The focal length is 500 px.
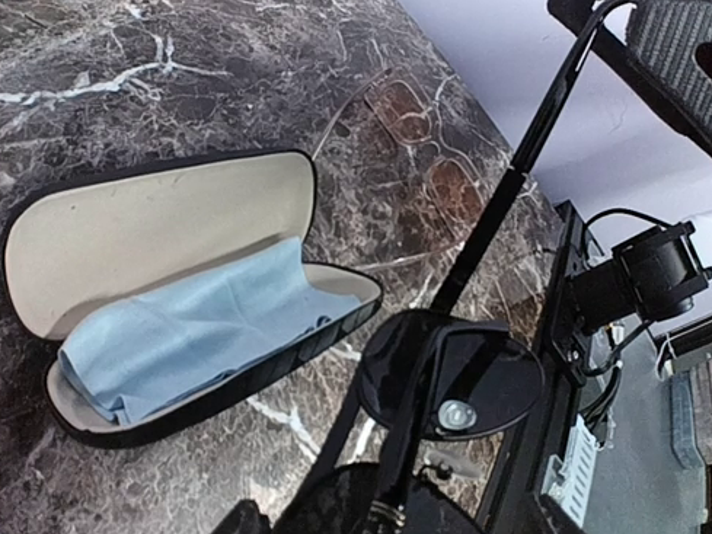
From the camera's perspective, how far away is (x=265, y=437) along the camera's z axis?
0.711ft

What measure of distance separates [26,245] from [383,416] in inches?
5.04

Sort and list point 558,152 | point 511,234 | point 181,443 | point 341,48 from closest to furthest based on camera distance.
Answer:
point 181,443 < point 341,48 < point 511,234 < point 558,152

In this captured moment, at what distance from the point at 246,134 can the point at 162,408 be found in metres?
0.189

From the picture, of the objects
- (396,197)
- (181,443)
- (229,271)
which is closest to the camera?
(181,443)

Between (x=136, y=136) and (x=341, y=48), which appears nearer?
(x=136, y=136)

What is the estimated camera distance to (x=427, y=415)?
11.3 cm

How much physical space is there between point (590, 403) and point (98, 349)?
444 mm

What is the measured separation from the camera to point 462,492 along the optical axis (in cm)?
28.2

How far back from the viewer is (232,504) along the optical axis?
19.1 centimetres

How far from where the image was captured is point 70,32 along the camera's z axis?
8.87 inches

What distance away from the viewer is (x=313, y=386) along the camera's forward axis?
0.247m

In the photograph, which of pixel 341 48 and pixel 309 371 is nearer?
pixel 309 371

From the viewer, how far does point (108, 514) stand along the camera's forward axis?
0.511 feet

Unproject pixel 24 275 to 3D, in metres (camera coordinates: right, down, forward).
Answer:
(-0.115, 0.003, 0.147)

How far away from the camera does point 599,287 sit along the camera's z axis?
0.462 metres

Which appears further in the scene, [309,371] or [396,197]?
[396,197]

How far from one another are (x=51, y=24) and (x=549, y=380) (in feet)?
1.489

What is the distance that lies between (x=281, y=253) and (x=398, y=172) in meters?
0.170

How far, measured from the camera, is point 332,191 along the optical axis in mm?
321

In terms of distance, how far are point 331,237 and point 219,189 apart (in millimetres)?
104

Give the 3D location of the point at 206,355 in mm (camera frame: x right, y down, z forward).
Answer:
(-55, 32, 175)

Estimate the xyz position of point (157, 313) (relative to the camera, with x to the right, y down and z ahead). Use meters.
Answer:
(-0.075, 0.018, 0.179)
